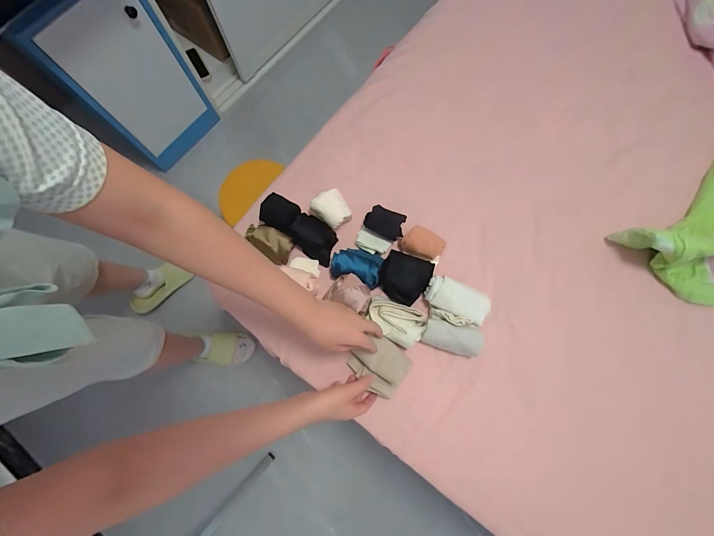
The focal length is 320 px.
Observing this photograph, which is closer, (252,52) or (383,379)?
(383,379)

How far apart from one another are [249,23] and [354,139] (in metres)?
1.115

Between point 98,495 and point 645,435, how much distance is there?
860 millimetres

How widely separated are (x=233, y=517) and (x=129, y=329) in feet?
2.559

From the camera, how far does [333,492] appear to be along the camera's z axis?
3.518 feet

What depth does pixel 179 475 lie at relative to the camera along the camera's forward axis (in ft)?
1.100

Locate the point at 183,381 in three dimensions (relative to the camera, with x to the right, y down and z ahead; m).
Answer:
(-0.576, 0.376, 1.062)

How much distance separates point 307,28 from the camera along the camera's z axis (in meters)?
1.435

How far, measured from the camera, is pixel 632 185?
2.112ft

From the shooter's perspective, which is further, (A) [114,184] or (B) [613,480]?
(B) [613,480]

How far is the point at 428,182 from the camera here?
2.257 feet

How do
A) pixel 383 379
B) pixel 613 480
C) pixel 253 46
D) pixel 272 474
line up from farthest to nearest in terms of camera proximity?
pixel 253 46
pixel 272 474
pixel 613 480
pixel 383 379

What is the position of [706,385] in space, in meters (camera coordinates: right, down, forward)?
(0.647, 0.218, 0.594)

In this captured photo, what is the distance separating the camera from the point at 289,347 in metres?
0.577

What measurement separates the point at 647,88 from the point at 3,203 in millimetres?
984

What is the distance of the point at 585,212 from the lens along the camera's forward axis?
65.7cm

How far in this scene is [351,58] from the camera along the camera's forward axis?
154.3 cm

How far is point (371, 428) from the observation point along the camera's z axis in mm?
563

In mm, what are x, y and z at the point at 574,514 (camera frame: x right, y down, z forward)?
(405, 459, 596)

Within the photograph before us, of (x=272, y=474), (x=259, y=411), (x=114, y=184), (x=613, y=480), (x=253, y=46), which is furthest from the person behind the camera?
(x=253, y=46)

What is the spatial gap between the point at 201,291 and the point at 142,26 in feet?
2.756

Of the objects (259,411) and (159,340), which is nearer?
(259,411)

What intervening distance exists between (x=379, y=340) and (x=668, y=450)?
22.76 inches
